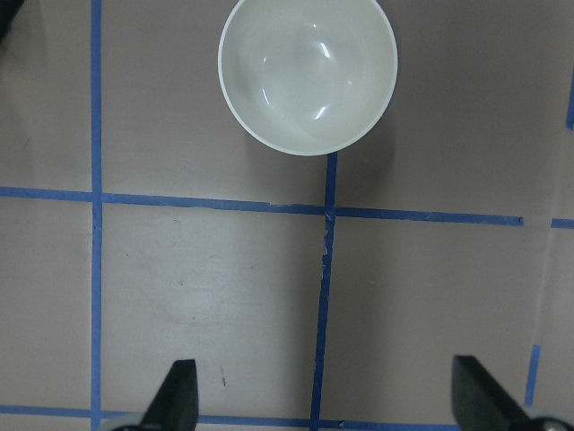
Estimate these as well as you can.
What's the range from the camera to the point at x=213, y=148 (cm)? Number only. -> 42.4
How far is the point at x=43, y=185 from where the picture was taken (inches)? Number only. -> 16.7
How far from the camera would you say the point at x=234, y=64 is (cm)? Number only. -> 37.0
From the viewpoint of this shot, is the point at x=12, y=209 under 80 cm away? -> yes
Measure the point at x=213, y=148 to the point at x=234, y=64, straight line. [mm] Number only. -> 90
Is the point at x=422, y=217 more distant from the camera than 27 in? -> no
